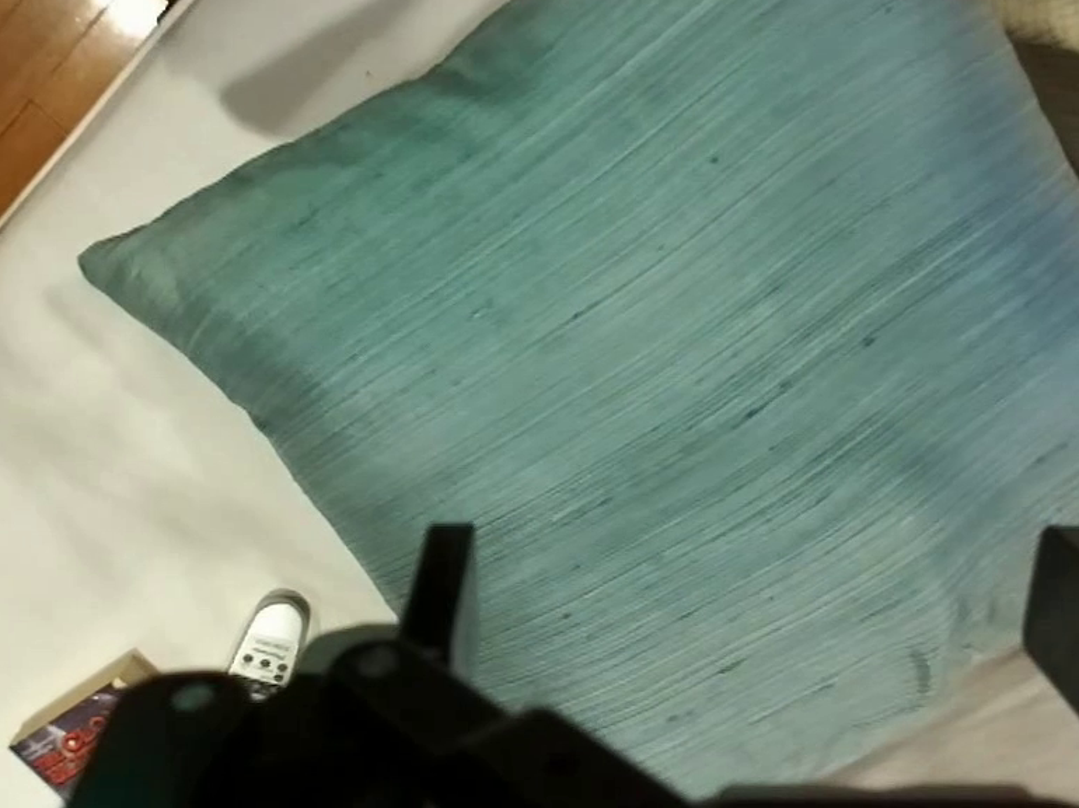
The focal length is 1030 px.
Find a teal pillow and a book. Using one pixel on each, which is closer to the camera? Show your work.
Teal pillow: at (680, 300), depth ≈ 35.6 cm
Book: at (58, 737), depth ≈ 72.0 cm
Comparison: 35.6 < 72.0
Closer: teal pillow
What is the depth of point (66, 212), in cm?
63.0
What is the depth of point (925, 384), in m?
0.36
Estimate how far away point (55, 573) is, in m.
0.71
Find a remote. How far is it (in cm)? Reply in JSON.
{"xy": [275, 618], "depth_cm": 70.6}
